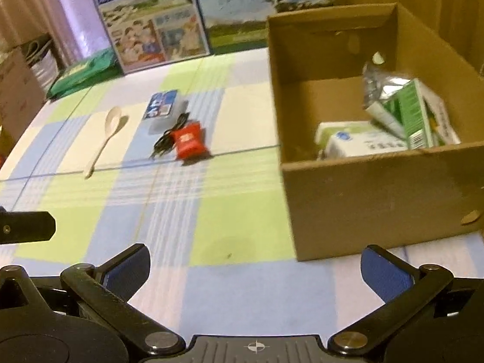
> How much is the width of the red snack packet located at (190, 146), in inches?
1.5 in
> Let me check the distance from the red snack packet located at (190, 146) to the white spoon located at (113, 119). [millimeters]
211 mm
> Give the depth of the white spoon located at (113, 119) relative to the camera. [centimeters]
55.0 cm
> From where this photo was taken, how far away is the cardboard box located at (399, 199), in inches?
9.5 in
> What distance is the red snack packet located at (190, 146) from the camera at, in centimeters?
44.1 cm
